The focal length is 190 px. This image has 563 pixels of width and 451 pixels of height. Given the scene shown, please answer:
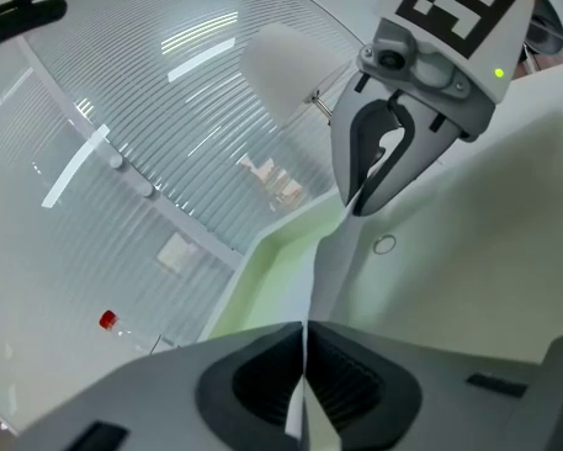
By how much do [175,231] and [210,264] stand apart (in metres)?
0.107

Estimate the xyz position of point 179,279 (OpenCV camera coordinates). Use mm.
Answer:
(-232, 118, 388)

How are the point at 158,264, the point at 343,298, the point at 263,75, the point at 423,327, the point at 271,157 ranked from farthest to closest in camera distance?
the point at 271,157
the point at 158,264
the point at 263,75
the point at 343,298
the point at 423,327

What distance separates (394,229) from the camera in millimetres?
189

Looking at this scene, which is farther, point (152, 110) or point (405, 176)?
point (152, 110)

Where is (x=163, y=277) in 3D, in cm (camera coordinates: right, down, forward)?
(-26.6, 11.4, 37.7)

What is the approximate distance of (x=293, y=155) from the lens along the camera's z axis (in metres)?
0.501

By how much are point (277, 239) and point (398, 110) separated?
0.287m

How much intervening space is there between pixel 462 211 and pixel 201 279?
468 millimetres

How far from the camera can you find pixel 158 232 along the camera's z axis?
14.85 inches

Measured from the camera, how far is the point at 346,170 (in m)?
0.142

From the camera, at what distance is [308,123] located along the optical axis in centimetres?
52.1

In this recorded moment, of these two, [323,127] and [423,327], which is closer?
[423,327]

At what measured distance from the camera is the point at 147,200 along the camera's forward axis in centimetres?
35.3

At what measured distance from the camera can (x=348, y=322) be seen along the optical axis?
154 mm

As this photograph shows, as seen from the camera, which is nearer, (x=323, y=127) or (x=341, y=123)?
(x=341, y=123)

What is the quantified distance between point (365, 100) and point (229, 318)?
0.320m

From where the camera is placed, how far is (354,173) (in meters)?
0.140

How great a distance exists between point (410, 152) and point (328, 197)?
15.9 cm

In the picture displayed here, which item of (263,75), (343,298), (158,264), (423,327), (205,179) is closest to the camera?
(423,327)

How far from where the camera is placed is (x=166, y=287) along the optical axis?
1.238 feet

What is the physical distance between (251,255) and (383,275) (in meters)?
0.232

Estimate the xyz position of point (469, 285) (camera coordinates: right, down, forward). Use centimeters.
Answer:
(13.0, 4.1, 8.8)
